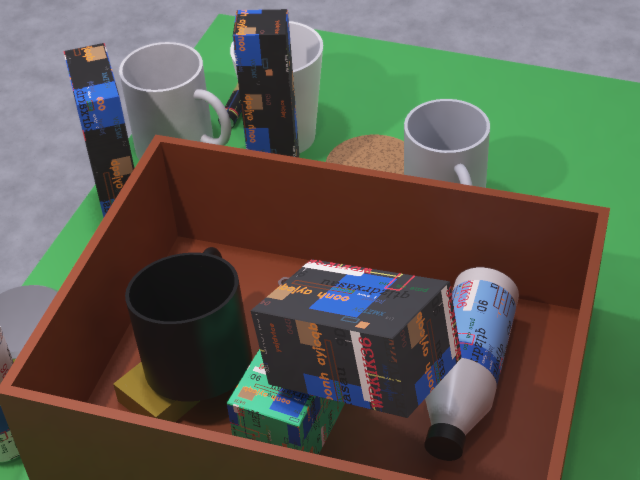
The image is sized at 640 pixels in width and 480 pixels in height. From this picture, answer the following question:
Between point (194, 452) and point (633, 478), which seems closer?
point (194, 452)

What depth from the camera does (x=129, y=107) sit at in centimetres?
115.8

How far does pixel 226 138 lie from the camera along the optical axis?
3.811 ft

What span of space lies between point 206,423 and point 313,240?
0.671 feet

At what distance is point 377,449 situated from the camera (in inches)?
36.74

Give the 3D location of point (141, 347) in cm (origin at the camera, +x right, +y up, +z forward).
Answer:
(-14.1, -8.5, 92.3)

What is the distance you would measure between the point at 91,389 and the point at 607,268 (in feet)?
1.549

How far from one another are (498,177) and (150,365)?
42.3cm

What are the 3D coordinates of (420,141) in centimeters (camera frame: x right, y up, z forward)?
(9.6, 9.4, 111.6)

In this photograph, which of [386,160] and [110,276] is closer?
[110,276]

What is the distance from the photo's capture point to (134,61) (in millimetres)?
1176

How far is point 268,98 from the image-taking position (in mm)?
1066

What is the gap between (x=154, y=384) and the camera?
940 millimetres

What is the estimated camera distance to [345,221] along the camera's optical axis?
3.408ft

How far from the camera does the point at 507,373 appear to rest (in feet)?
3.221

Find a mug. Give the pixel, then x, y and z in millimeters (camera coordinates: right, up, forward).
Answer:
[170,104], at (-145, 131, 1135)

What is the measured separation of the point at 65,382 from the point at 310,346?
0.228m

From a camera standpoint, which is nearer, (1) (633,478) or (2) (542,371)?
(1) (633,478)
